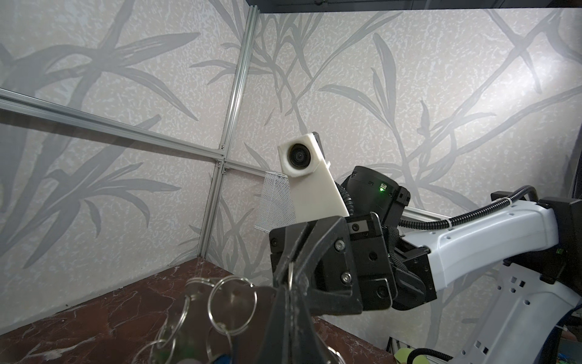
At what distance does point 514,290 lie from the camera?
0.975 feet

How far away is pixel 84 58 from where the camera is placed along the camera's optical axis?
0.416 m

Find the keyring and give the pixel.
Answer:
(232, 299)

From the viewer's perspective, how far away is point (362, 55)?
2.273ft

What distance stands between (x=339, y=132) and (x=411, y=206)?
12.39 inches

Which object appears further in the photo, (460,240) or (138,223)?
(138,223)

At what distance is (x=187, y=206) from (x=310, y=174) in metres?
0.699

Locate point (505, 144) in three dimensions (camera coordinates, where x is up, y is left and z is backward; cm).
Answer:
(9.4, -58.6, -55.6)

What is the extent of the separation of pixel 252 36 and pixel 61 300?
95.3 cm

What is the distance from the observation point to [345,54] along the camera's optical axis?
0.712 metres

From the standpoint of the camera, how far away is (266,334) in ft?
0.220

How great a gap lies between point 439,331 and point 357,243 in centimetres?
66.0

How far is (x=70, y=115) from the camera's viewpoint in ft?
1.271

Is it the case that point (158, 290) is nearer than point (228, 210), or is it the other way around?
point (158, 290)

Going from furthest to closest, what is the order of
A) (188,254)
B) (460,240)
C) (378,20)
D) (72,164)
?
1. (188,254)
2. (378,20)
3. (72,164)
4. (460,240)

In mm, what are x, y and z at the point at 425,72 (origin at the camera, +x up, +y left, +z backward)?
(311, -416, -627)

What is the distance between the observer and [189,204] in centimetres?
75.9

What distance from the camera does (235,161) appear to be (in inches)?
31.86
